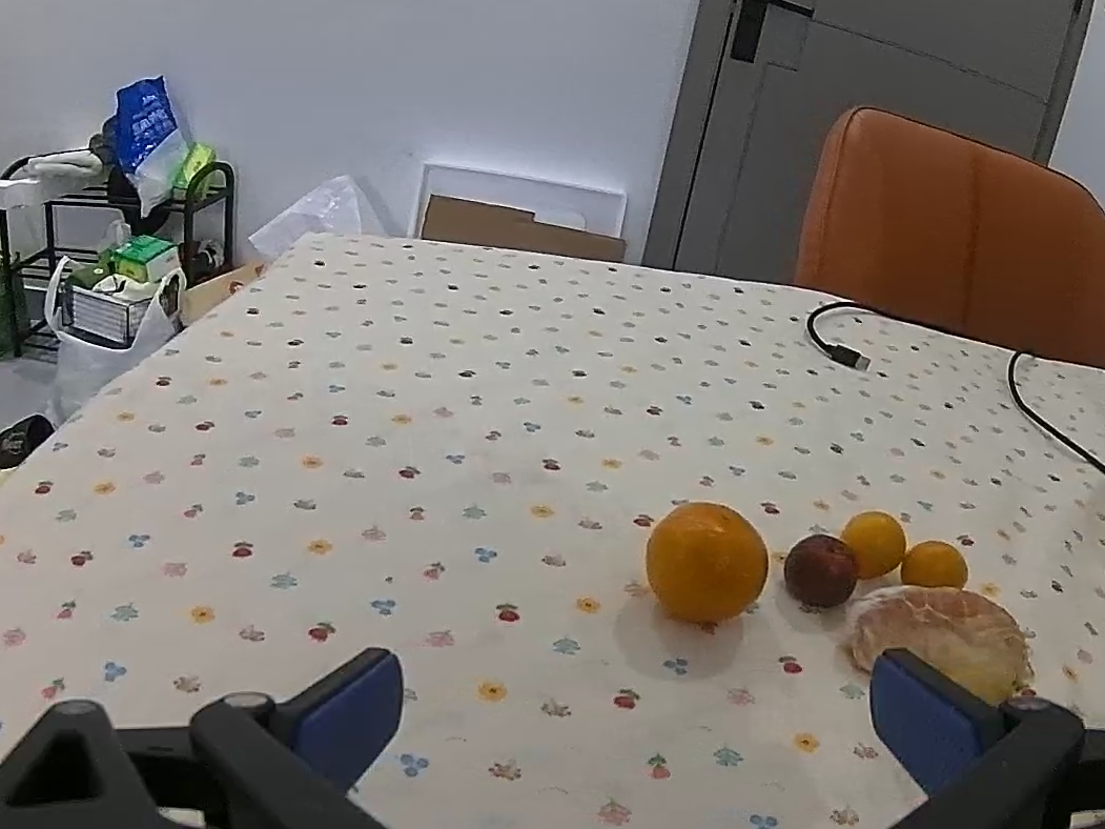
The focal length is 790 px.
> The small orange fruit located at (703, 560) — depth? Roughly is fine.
23 cm.
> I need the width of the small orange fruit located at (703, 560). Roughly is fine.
4 cm.
